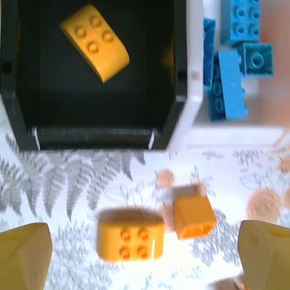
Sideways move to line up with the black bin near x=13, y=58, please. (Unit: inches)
left: 3.1
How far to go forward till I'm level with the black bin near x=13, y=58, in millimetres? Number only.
98
